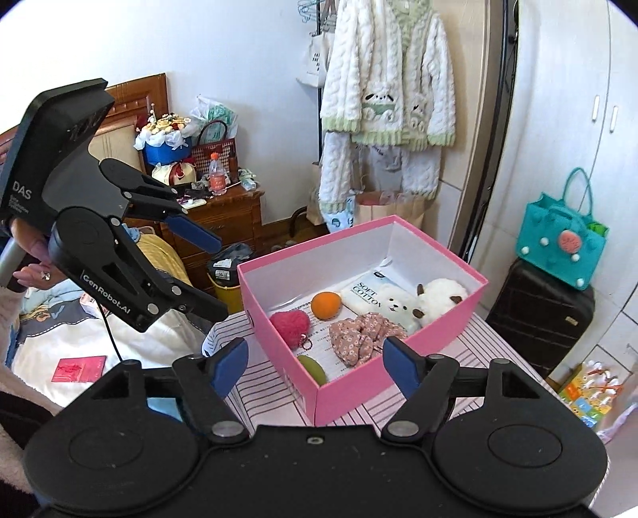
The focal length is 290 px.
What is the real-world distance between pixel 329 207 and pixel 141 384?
44.22 inches

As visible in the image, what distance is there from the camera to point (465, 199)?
1.214 m

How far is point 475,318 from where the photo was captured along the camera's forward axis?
17.98 inches

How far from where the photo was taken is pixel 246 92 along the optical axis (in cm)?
121.2

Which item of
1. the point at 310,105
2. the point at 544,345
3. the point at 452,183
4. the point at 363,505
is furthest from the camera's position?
the point at 310,105

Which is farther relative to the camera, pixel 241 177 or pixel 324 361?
pixel 241 177

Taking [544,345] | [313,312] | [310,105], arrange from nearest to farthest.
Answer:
[313,312], [544,345], [310,105]

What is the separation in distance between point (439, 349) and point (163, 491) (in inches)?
16.80

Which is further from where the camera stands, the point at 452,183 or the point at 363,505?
the point at 452,183

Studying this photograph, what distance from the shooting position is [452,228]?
131.2cm

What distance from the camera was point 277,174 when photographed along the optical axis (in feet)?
5.148

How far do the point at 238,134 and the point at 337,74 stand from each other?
70.1cm

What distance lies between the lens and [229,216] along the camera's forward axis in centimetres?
116.4

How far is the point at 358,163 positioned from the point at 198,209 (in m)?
0.951

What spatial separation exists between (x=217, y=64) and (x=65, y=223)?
135.7cm

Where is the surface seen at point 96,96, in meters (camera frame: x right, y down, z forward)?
(-0.143, -0.119, 0.128)

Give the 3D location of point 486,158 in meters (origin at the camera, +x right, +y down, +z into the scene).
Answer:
(0.529, -0.365, 0.749)

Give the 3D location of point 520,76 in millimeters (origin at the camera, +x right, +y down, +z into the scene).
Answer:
(712, -693, 654)

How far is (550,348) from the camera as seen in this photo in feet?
2.514

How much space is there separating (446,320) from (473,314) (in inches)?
6.90

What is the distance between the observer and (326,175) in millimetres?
1082

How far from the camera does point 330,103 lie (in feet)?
2.800

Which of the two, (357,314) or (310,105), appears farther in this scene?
(310,105)
